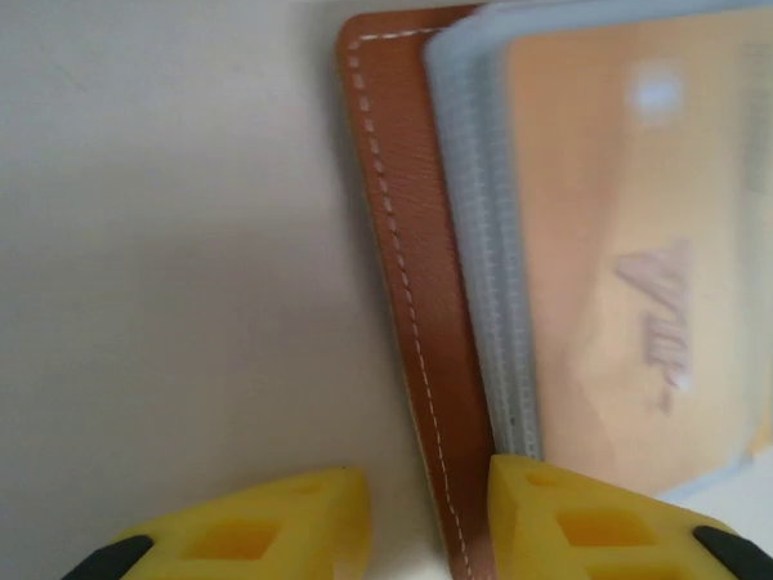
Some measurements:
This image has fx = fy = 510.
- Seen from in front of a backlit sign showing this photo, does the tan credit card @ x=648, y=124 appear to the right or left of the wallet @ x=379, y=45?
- Right
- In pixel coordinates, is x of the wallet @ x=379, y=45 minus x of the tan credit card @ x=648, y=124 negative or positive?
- Negative
